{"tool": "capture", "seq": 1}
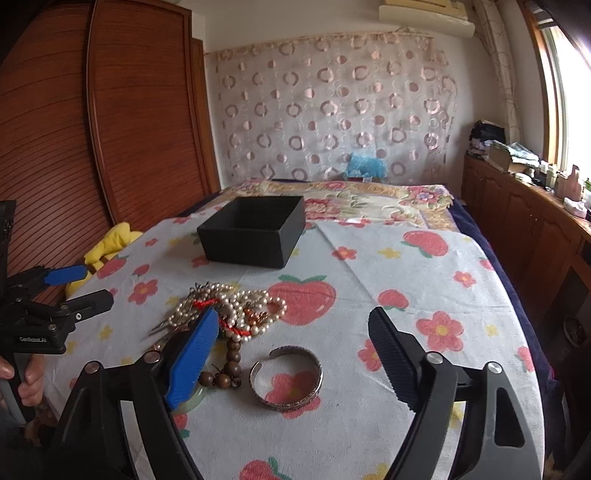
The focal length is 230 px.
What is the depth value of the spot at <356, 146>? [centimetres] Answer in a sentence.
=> The camera is 195.3 centimeters from the spot at <356, 146>.
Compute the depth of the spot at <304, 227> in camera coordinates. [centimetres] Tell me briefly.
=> Depth: 38.9 centimeters.
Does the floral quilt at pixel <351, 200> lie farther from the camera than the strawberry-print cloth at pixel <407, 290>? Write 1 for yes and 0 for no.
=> 1
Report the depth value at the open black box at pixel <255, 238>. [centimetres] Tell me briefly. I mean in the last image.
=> Estimated at 28.8 centimeters.
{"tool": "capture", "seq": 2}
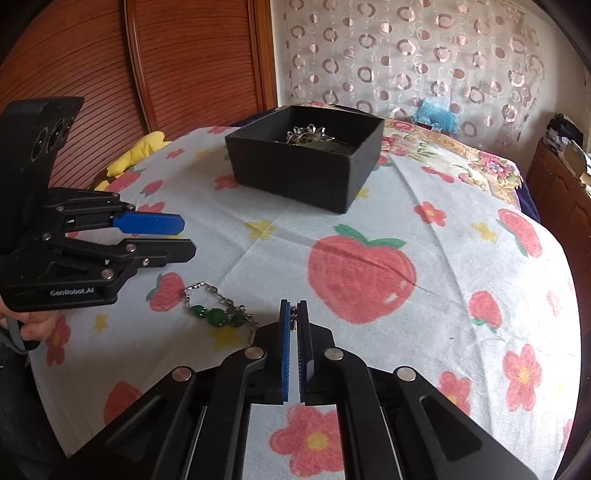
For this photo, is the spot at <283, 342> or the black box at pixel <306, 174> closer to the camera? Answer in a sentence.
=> That's the spot at <283, 342>.
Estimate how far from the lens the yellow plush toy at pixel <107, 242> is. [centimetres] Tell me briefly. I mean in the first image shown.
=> 54.7 centimeters or so.
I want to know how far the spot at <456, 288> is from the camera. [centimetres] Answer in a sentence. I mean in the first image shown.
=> The spot at <456, 288> sits about 23.2 centimeters away.
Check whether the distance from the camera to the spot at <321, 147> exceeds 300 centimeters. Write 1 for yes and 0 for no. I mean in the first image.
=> 0
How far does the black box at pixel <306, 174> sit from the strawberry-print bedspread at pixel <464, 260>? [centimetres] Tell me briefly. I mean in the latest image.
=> About 15.3 centimeters, straight-line.
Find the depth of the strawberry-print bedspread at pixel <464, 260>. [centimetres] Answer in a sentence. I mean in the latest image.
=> Its depth is about 15.5 centimeters.
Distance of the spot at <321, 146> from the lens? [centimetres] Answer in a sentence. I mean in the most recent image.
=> The camera is 23.9 centimeters from the spot at <321, 146>.
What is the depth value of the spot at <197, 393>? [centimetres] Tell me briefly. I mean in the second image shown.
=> 6.0 centimeters.
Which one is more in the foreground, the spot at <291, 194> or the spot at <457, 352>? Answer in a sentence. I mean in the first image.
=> That would be the spot at <457, 352>.
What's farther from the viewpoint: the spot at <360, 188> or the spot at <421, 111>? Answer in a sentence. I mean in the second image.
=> The spot at <421, 111> is more distant.
